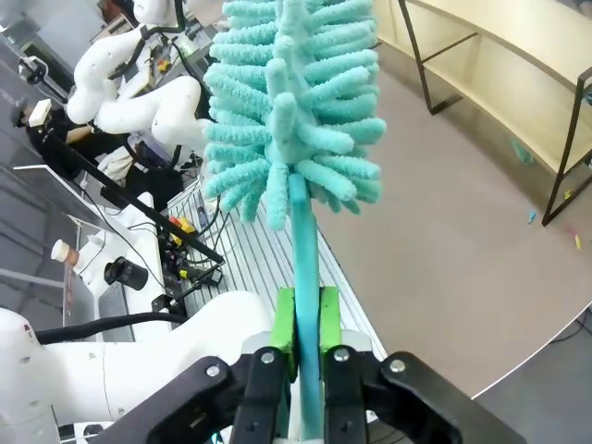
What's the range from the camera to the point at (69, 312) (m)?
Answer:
About 0.852 m
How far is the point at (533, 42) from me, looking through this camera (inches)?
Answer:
About 12.7 in
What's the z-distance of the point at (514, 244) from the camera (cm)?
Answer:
About 53.9 cm
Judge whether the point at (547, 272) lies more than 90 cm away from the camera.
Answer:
Nope
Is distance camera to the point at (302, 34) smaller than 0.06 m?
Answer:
Nope
